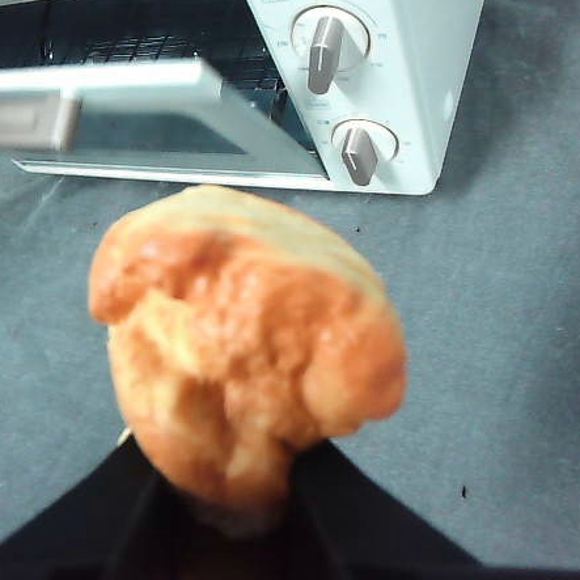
[request] How wide is the golden-orange bread, so I know how far to open the claw?
a) 0.089 m b) 0.046 m c) 0.023 m d) 0.175 m
[reply] b
[request] Which one is more in the foreground, the oven or the golden-orange bread?
a) the oven b) the golden-orange bread
[reply] b
